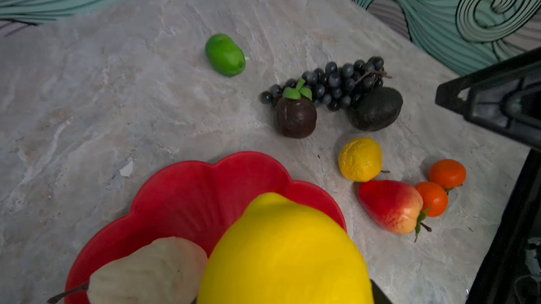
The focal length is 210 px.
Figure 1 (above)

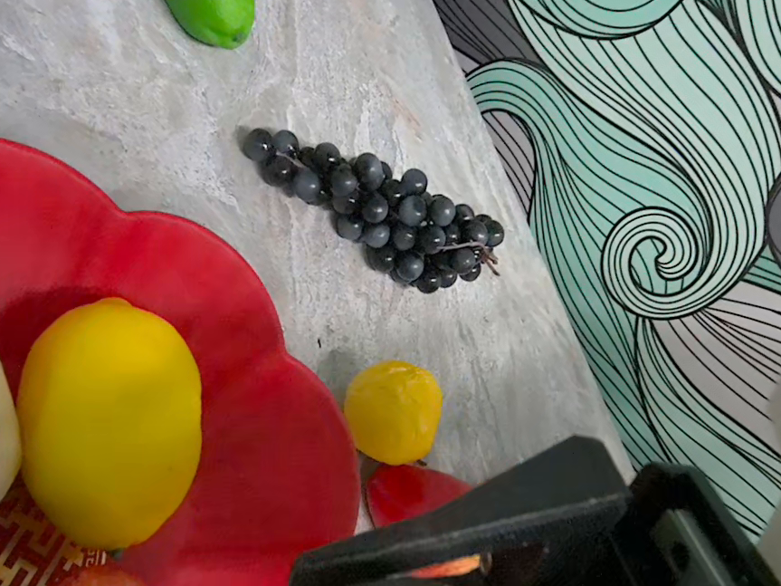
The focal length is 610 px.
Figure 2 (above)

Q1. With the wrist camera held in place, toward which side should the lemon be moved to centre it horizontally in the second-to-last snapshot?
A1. left

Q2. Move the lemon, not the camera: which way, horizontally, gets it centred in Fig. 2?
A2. right

